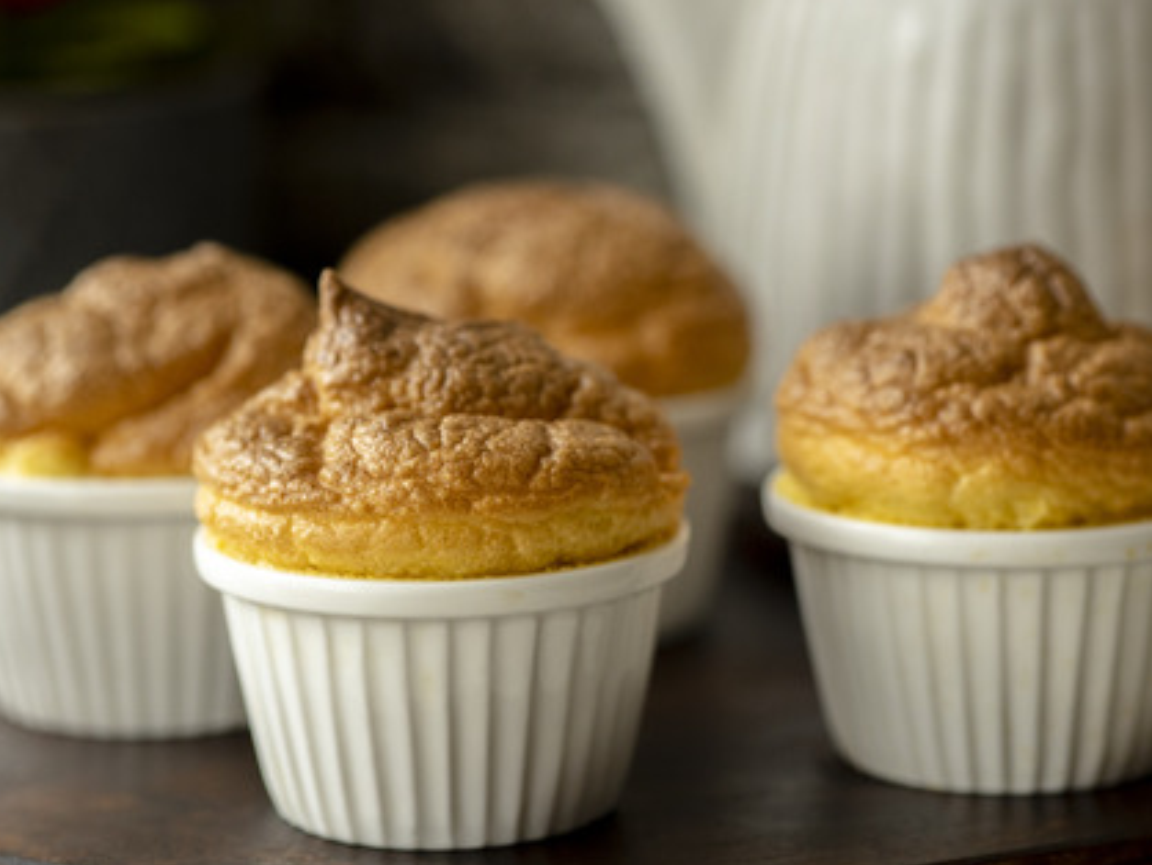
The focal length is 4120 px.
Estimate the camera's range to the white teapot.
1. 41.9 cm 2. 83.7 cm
2
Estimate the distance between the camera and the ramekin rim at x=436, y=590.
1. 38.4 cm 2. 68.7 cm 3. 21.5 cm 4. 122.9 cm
2
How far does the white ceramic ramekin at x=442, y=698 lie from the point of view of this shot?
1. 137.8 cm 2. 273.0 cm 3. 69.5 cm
3
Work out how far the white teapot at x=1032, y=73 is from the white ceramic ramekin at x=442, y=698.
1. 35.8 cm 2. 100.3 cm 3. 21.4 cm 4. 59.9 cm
3
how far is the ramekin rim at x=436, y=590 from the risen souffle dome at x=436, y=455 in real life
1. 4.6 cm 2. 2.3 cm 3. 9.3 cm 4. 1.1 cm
2
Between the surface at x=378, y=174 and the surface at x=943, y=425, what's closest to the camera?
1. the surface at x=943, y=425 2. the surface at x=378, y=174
1
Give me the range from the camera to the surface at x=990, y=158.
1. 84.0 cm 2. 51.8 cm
1
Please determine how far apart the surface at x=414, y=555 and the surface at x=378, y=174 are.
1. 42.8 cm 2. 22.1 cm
1
